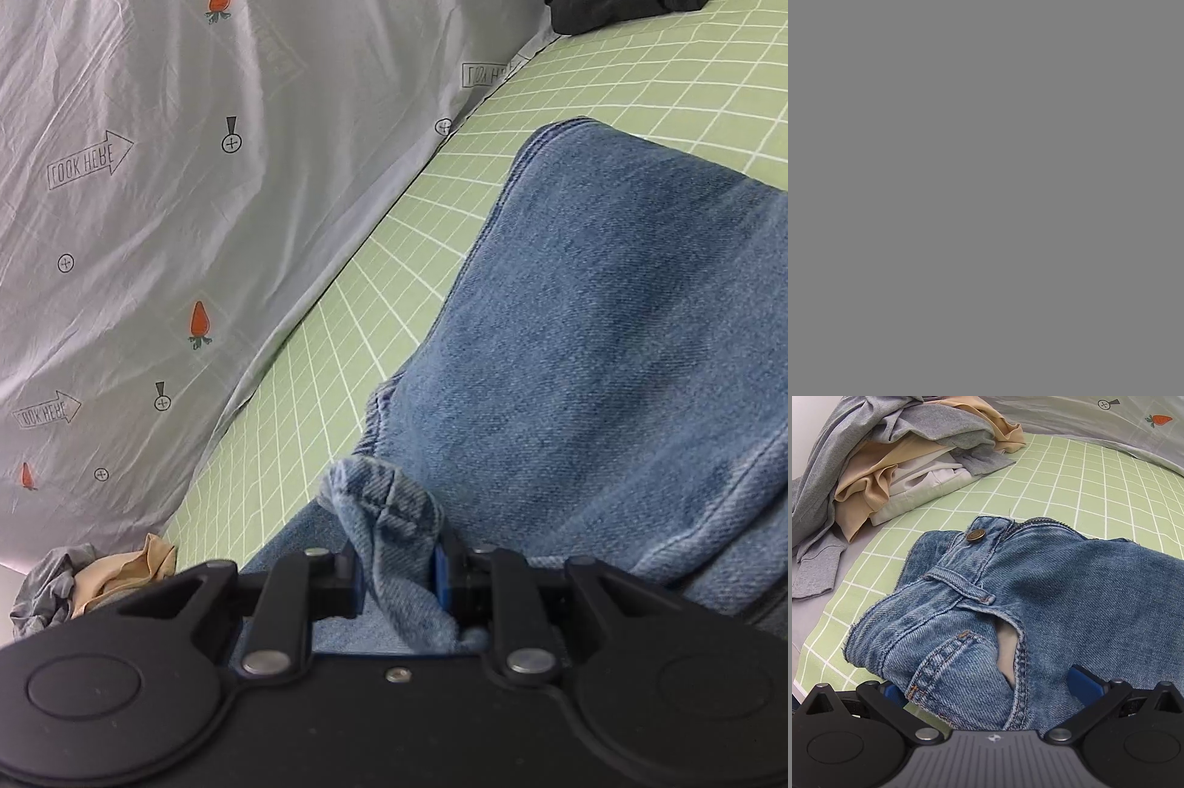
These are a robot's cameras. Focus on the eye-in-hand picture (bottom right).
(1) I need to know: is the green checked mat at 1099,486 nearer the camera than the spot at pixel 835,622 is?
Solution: no
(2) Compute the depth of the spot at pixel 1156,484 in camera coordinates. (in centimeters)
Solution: 30.3
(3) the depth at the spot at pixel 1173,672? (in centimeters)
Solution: 11.6
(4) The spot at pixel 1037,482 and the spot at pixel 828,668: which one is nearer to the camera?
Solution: spot at pixel 828,668
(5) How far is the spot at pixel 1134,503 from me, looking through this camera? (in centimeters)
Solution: 26.7
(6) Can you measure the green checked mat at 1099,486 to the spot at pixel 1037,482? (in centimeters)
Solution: 9.7
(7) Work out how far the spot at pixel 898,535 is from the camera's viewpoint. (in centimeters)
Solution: 27.0
